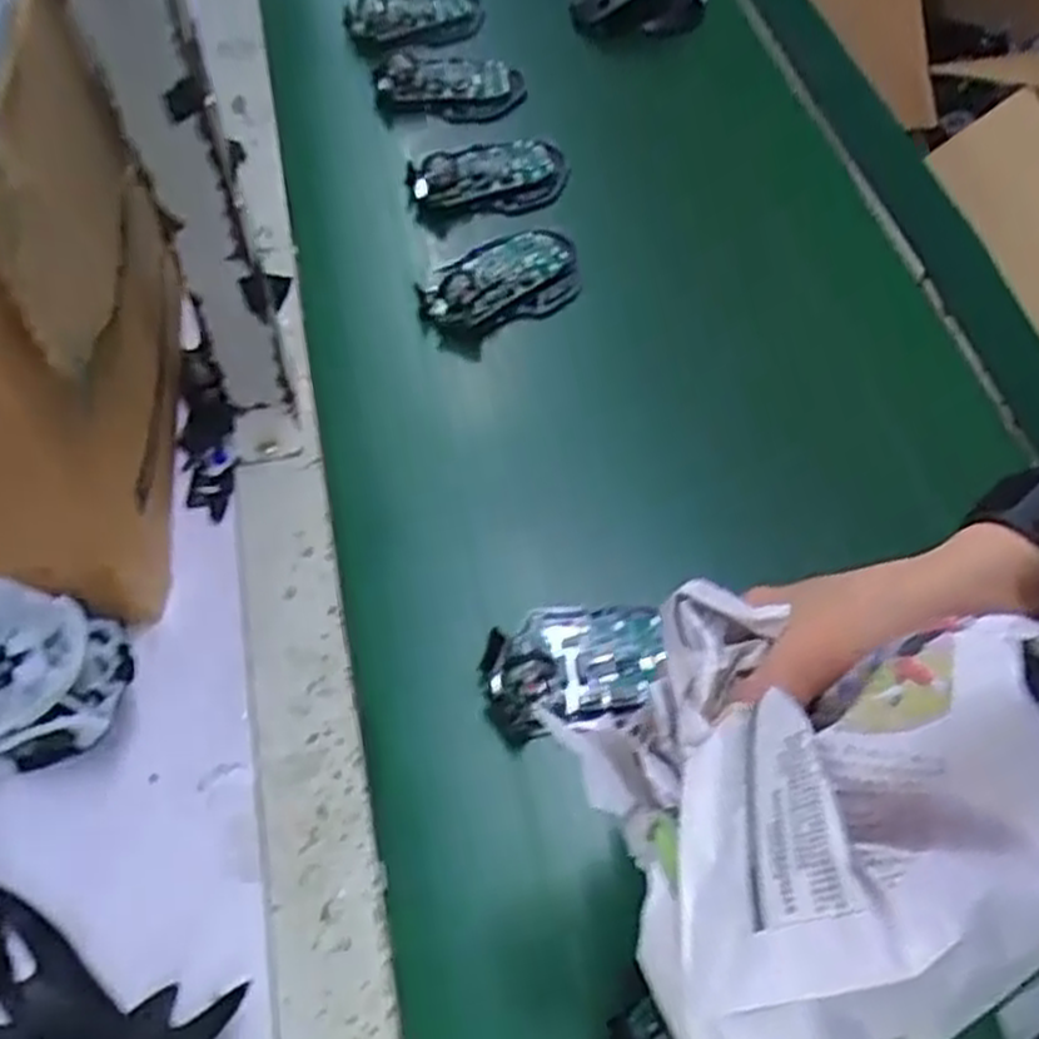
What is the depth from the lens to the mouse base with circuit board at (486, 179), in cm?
68.8
